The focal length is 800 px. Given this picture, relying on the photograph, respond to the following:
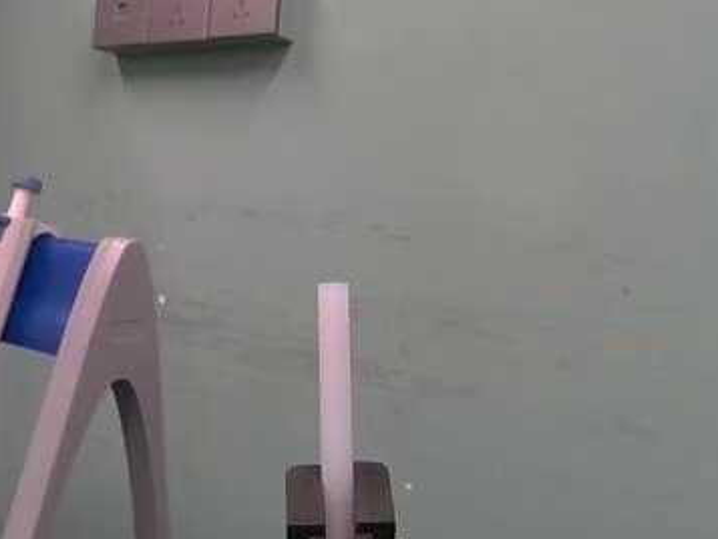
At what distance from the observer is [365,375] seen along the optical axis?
0.785 meters

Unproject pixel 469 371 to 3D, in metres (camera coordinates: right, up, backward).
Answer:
(0.098, -0.090, -0.738)

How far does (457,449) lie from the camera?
29.29 inches

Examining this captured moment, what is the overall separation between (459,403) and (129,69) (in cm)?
55.0

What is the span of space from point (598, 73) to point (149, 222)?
0.516 metres

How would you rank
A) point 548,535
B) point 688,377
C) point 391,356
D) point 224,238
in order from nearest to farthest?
point 688,377 < point 548,535 < point 391,356 < point 224,238

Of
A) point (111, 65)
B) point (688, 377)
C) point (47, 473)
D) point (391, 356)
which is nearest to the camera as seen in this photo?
point (47, 473)

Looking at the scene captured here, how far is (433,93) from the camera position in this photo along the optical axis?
752mm

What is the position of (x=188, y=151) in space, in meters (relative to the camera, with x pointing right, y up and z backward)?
(-0.196, 0.135, -0.886)

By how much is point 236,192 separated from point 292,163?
0.077m

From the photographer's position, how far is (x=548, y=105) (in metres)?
0.705

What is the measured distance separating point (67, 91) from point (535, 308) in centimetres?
64.5

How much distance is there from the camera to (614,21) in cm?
67.9

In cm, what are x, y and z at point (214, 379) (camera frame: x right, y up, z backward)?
(-15.9, -11.9, -86.8)

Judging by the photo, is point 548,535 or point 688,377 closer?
point 688,377

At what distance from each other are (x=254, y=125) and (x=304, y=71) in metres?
0.082

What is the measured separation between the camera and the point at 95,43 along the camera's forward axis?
912 millimetres

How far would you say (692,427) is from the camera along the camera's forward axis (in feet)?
2.156

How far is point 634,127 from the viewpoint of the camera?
0.674 meters

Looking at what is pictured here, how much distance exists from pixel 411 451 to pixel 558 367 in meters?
0.161

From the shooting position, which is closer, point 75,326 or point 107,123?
point 75,326

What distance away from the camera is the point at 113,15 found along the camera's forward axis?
899 millimetres

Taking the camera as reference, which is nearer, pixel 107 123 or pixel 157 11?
pixel 157 11
